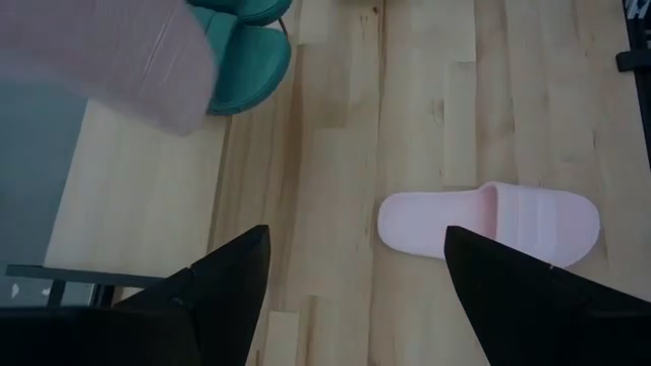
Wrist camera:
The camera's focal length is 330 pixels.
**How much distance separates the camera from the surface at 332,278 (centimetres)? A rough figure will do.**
Depth: 44 cm.

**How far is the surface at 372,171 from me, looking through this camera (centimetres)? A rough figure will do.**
About 47 cm from the camera.

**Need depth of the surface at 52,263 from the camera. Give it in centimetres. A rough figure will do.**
Maybe 36 cm.

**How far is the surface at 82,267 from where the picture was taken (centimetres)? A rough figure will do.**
Depth: 35 cm.

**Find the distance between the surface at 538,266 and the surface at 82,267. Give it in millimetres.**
I get 423 mm.

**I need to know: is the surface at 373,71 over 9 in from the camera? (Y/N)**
Y

